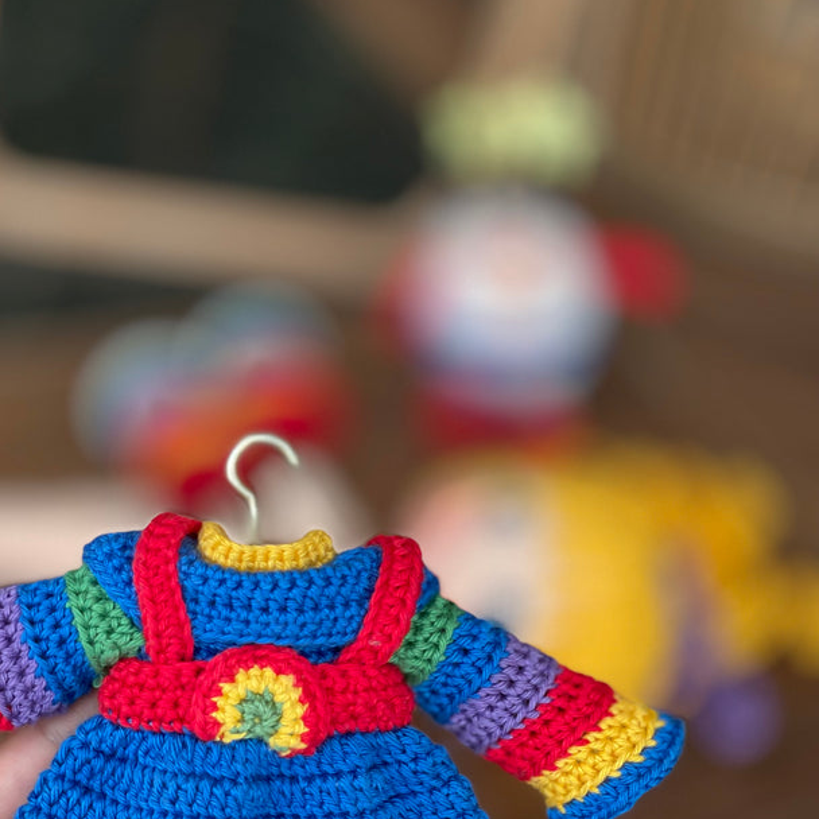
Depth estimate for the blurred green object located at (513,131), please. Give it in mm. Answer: 685 millimetres
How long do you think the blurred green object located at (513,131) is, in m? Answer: 0.059 metres
